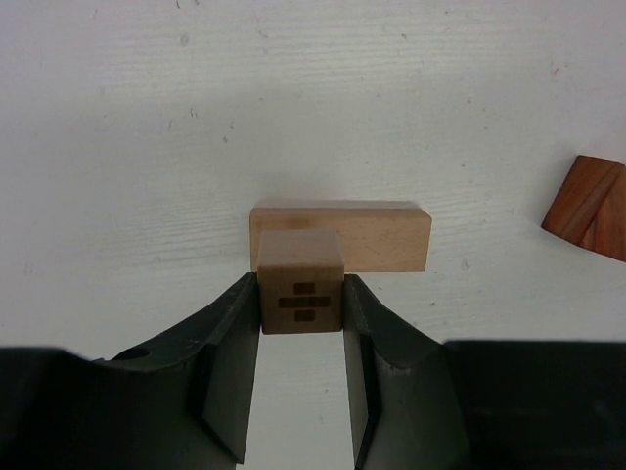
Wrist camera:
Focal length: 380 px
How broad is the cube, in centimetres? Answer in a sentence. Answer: To fit around the cube, the fingers should spread 2.9 cm.
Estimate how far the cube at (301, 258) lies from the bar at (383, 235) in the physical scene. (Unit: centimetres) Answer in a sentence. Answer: distance from the bar to the cube is roughly 7.1 cm
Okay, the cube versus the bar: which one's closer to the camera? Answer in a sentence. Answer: Depth-wise, of the cube and the bar, the nearer is the cube.
